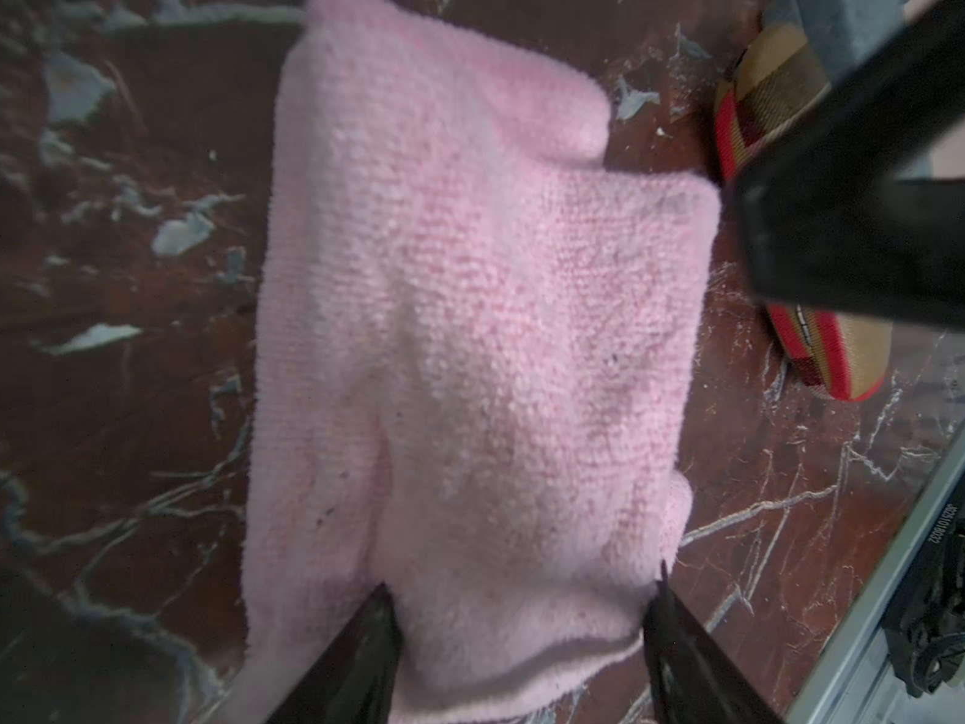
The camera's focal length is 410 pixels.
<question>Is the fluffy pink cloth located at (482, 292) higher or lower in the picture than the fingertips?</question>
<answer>higher</answer>
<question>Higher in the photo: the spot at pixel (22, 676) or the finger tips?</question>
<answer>the finger tips</answer>
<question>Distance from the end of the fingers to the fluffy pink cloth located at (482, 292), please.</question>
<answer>6.7 centimeters</answer>
